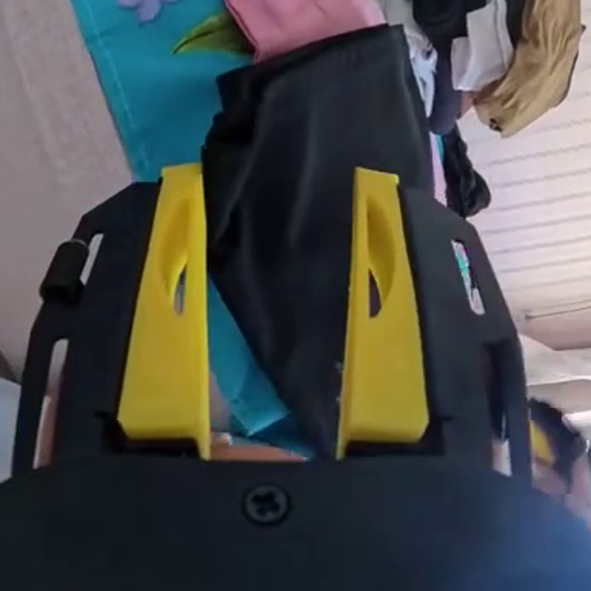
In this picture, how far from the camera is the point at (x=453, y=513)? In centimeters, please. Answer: 5.6 centimeters
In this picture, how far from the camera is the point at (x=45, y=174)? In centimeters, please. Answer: 26.6 centimeters
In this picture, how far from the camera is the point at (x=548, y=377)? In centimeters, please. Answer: 262.8 centimeters
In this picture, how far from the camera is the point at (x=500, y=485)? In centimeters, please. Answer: 5.9 centimeters
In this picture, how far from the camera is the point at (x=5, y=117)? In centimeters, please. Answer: 25.6 centimeters
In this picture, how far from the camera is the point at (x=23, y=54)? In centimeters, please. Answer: 21.2 centimeters
